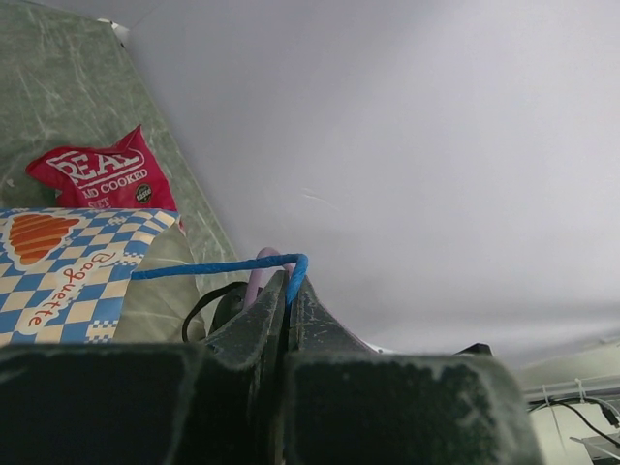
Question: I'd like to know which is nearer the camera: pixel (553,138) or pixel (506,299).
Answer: pixel (553,138)

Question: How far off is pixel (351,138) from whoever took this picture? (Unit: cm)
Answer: 71.3

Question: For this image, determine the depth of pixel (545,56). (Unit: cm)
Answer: 58.7

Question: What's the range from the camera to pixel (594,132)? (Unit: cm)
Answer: 61.5

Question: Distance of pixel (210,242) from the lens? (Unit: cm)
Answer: 76.7

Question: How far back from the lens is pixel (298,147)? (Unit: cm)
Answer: 74.8

